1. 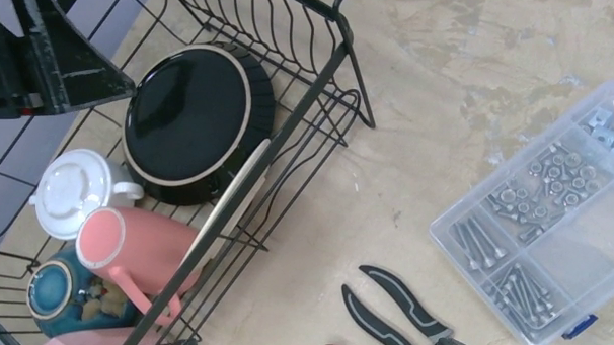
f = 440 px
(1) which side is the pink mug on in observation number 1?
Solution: left
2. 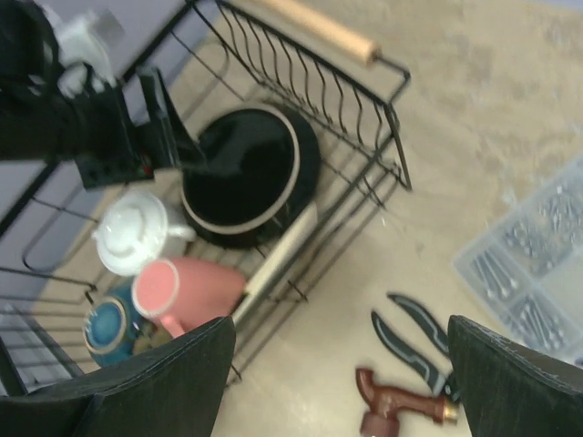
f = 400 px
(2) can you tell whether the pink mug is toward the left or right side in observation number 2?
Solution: left
